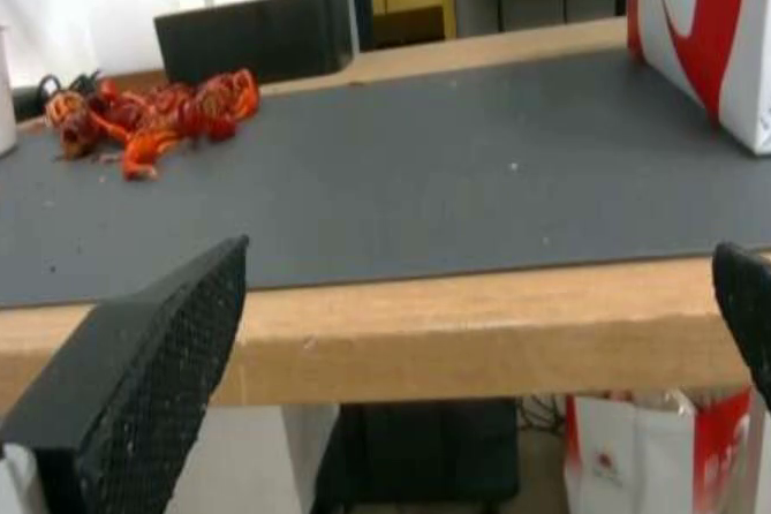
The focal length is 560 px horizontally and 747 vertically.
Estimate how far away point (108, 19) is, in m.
0.85
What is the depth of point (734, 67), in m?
0.28
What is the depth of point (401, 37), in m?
2.46
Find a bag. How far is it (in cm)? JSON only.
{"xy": [649, 462], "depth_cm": 90.2}
